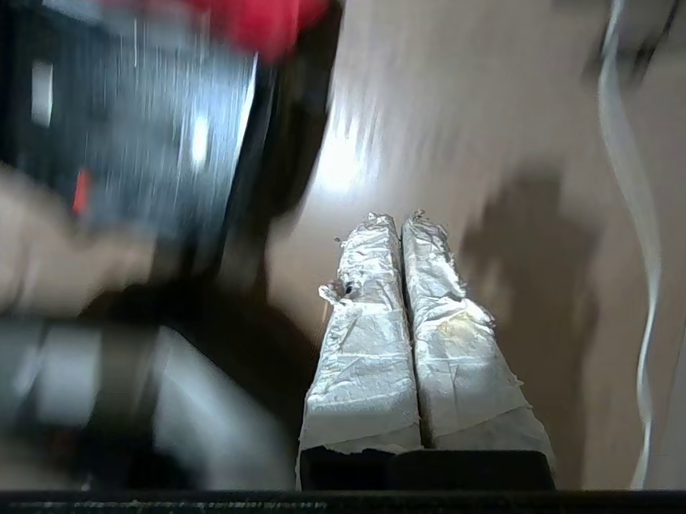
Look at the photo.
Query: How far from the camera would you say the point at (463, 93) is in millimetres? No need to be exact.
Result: 569
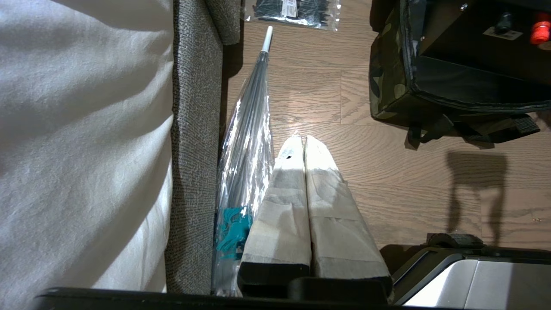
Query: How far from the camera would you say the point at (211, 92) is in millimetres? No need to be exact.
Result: 456
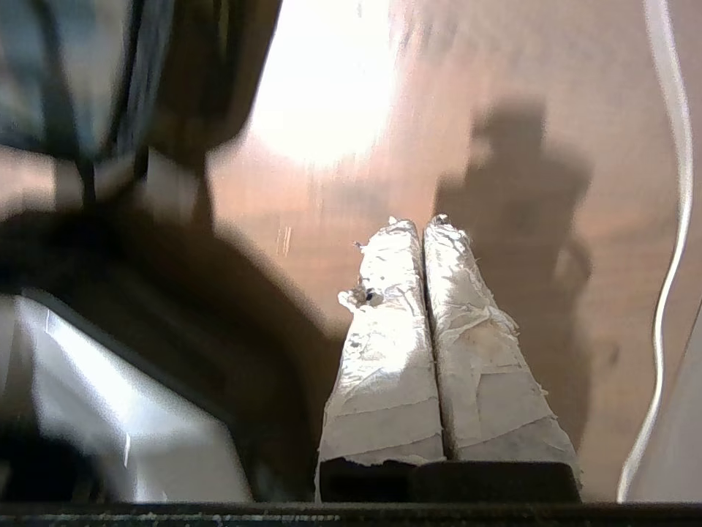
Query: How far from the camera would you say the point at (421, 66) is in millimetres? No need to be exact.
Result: 460
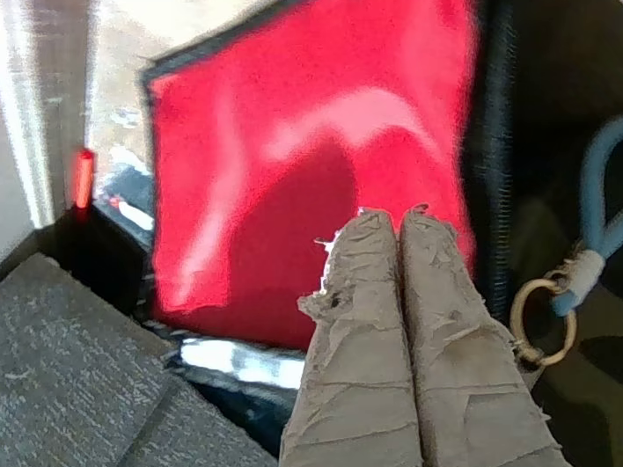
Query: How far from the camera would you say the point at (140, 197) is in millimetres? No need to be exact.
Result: 632
